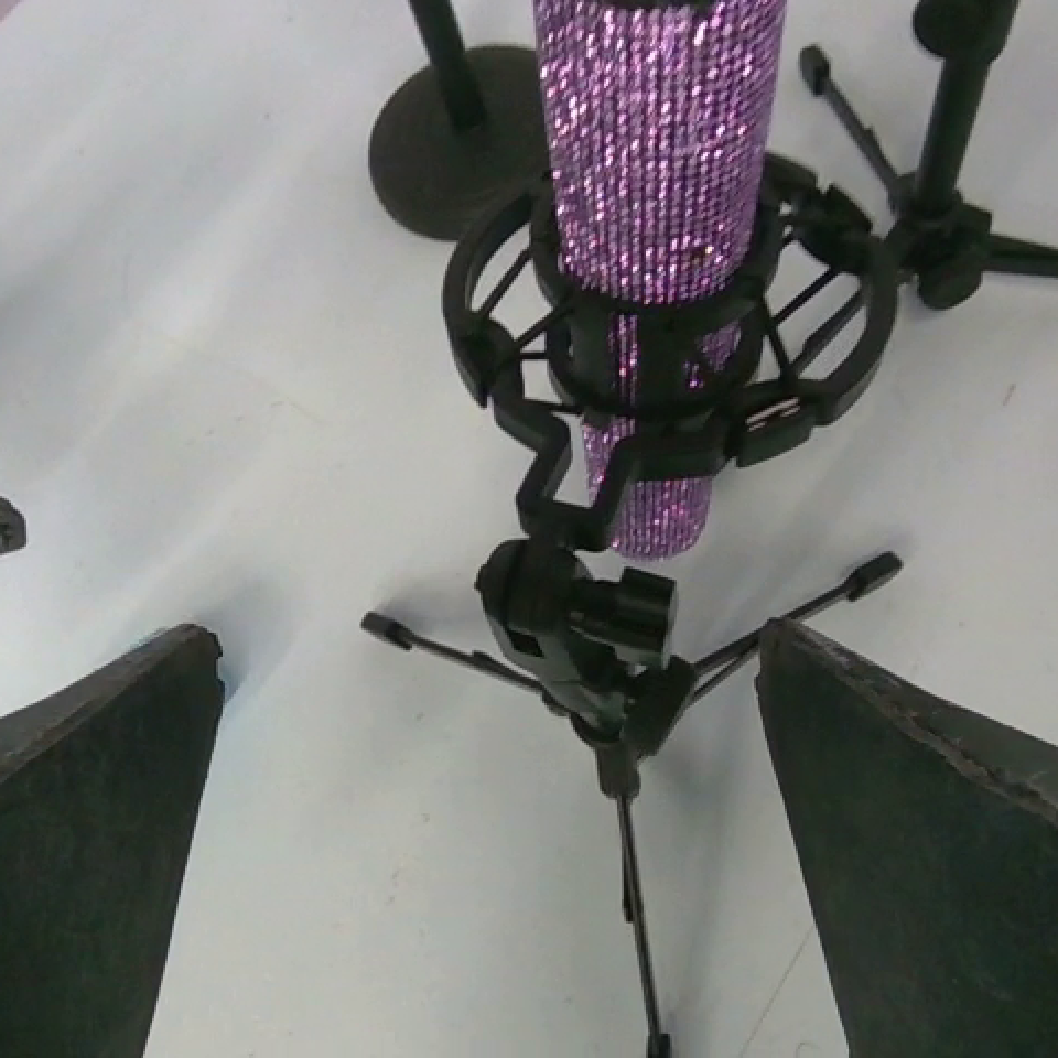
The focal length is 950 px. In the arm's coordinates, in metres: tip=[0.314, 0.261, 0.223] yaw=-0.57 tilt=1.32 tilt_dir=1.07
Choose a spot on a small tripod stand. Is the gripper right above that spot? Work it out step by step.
Small tripod stand: pixel (583, 629)
Going straight down, the gripper lands at: (633, 811)
Error right in the picture ≈ 0.012 m (measured parallel to the ground, though from here the point appears left of the landing spot)
Error up in the picture ≈ 0.008 m
Picture right, in the arm's axes = (cos(yaw), sin(yaw)) = (cos(-0.57), sin(-0.57)) = (0.842, -0.540)
Picture up, in the arm's axes = (-sin(yaw), cos(yaw)) = (0.540, 0.842)
Move = error right · picture right + error up · picture up = 0.012 · (0.842, -0.540) + 0.008 · (0.540, 0.842) = (0.014, 0.000) m
New position = tip + move = (0.314, 0.261) + (0.014, 0.000) = (0.328, 0.261) m
Length of the move = √(0.014² + 0.000²) = 0.014 m
Lined up (within 0.02 m)? 0.014 < 0.02, so yes
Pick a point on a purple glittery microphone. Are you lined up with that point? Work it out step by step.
Purple glittery microphone: pixel (655, 67)
Going straight down, the gripper lands at: (633, 811)
Error right in the picture ≈ 0.036 m
Error up in the picture ≈ 0.080 m
Picture right, in the arm's axes = (cos(yaw), sin(yaw)) = (cos(-0.57), sin(-0.57)) = (0.842, -0.540)
Picture up, in the arm's axes = (-sin(yaw), cos(yaw)) = (0.540, 0.842)
Move = error right · picture right + error up · picture up = 0.036 · (0.842, -0.540) + 0.080 · (0.540, 0.842) = (0.074, 0.048) m
New position = tip + move = (0.314, 0.261) + (0.074, 0.048) = (0.388, 0.309) m
Length of the move = √(0.074² + 0.048²) = 0.088 m
Lined up (within 0.02 m)? 0.088 ≥ 0.02, so no
